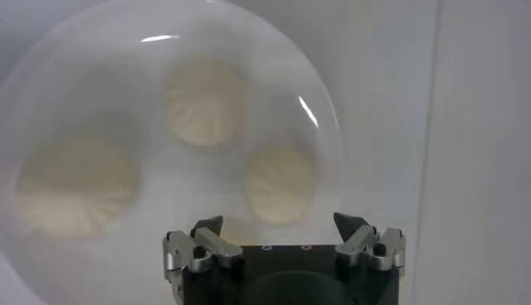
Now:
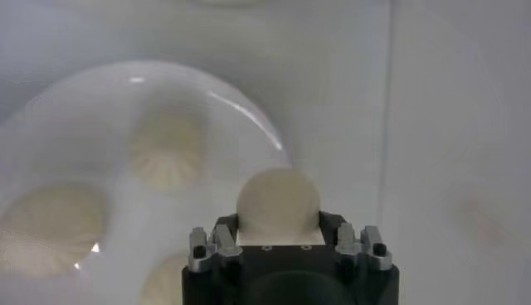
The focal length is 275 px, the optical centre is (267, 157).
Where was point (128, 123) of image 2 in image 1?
[164, 66]
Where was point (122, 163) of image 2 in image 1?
[157, 113]
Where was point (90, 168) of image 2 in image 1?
[122, 117]
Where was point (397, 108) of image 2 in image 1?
[448, 71]
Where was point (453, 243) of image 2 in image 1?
[496, 222]
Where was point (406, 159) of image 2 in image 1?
[455, 128]
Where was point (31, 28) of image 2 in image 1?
out of view
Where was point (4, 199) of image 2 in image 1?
[27, 145]
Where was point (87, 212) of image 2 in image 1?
[118, 167]
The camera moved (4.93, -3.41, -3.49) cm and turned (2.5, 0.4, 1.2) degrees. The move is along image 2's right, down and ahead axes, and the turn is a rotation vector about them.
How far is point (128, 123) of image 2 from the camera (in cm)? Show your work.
In image 1: (164, 66)
Lens distortion: small
Corrected for the turn = (164, 66) rotated by (-2.5, -0.4, -1.2) degrees = (161, 81)
Disparity in y = 81 − 123 = -42 px
Pixels from centre = 81 − 157 = -76 px
Depth = (focal length × move down − pixels from centre × move ahead) / disparity = (275 × (-3.41) − (-76) × (-3.49)) / (-42) = (-937.75 − 265.24) / (-42) = -1202.99 / (-42) = 28.6 cm
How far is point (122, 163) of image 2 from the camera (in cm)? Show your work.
In image 1: (157, 113)
Lens distortion: small
Corrected for the turn = (157, 113) rotated by (-2.5, -0.4, -1.2) degrees = (155, 127)
Disparity in y = 127 − 163 = -36 px
Pixels from centre = 127 − 157 = -30 px
Depth = (focal length × move down − pixels from centre × move ahead) / disparity = (275 × (-3.41) − (-30) × (-3.49)) / (-36) = (-937.75 − 104.7) / (-36) = -1042.45 / (-36) = 29.0 cm
